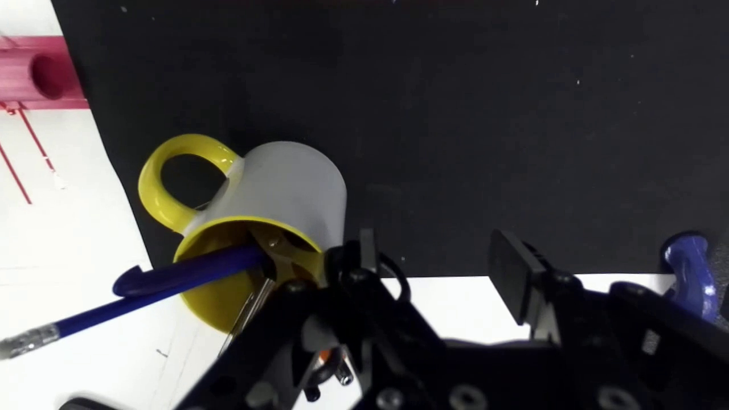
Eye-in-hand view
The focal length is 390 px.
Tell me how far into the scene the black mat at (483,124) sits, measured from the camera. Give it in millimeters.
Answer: 252 mm
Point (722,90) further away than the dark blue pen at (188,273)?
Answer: yes
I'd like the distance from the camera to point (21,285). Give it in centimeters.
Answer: 32.7 cm
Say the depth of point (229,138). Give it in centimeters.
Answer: 25.8 cm
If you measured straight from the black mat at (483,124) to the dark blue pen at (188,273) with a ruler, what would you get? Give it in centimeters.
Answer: 19.4 cm
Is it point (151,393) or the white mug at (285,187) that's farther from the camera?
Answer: point (151,393)
